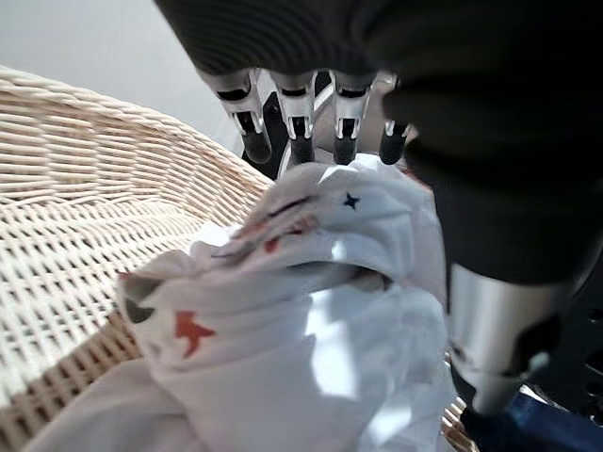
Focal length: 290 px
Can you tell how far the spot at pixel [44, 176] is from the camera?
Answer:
6.6 inches.
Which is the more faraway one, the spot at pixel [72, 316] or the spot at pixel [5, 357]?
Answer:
The spot at pixel [72, 316].
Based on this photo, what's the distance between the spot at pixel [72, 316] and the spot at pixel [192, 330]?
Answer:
2.9 inches.
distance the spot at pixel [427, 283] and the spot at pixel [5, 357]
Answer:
6.3 inches.
